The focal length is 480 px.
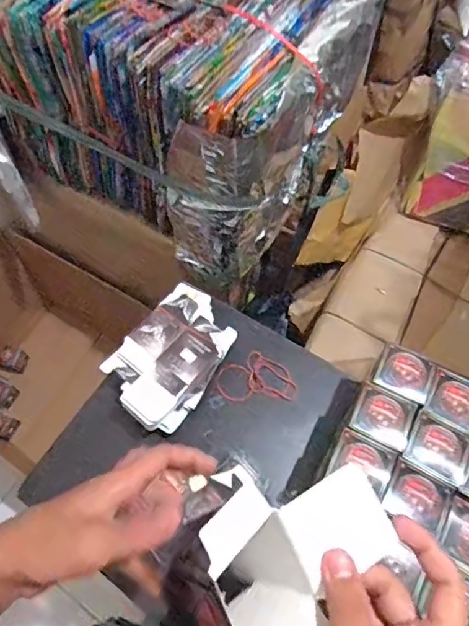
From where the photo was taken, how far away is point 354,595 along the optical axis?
0.983 ft

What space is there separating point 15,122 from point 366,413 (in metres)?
0.744

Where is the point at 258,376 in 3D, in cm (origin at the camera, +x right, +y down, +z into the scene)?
(3.2, 9.1, 71.6)

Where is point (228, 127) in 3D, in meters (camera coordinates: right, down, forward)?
(-0.009, -0.228, 0.570)

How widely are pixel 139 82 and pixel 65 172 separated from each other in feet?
1.152

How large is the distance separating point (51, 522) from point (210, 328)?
1.317 feet

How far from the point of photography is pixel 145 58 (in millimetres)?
548

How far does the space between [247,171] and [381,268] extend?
2.392ft

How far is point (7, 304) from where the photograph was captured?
1.369 metres

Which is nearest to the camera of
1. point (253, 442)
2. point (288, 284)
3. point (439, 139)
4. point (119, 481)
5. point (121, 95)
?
point (119, 481)

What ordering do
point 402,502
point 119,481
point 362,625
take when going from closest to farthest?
point 362,625
point 119,481
point 402,502

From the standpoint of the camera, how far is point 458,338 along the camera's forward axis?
1.176m

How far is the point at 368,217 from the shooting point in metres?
1.387

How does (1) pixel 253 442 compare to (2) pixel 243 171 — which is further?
(1) pixel 253 442

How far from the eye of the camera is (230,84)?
0.560 meters

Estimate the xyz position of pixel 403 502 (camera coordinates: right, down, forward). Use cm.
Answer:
(16.7, 18.9, 51.7)

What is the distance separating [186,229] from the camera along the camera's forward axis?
79.3 cm

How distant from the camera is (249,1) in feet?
2.039

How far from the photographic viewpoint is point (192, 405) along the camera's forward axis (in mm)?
682

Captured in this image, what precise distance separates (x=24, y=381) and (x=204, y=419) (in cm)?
100.2

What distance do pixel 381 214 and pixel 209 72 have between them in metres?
0.940

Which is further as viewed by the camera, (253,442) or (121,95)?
(253,442)

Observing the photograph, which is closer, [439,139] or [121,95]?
[121,95]
